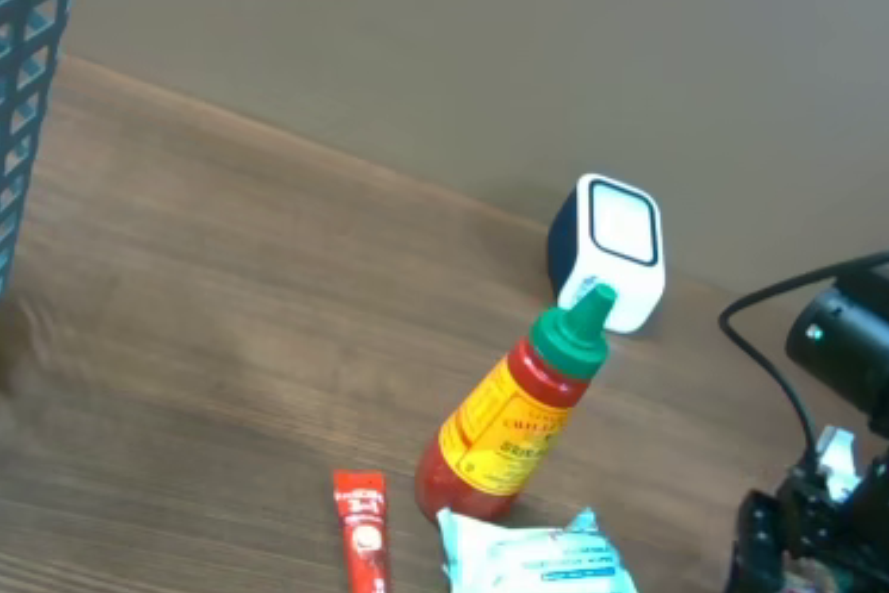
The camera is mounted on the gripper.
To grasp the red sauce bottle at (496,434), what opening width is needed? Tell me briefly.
About 4.8 centimetres.
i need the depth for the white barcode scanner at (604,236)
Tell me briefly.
Close to 68.4 centimetres.
